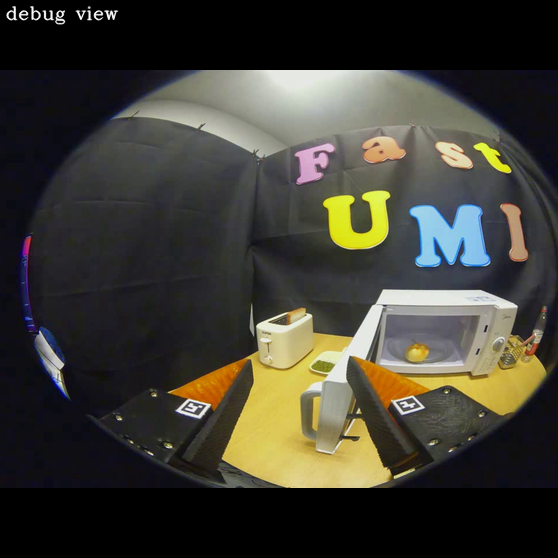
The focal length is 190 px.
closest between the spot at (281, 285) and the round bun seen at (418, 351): the round bun seen at (418, 351)
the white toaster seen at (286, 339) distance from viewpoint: 50.1 centimeters
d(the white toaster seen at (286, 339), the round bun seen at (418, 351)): 36.9 centimeters
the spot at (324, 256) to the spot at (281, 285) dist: 27.0 centimeters
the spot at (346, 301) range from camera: 78.7 centimeters
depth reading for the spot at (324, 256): 84.5 centimeters
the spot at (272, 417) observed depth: 30.4 centimeters
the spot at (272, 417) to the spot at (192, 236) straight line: 79.5 centimeters
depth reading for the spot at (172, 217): 67.0 centimeters
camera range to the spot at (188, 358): 71.9 centimeters
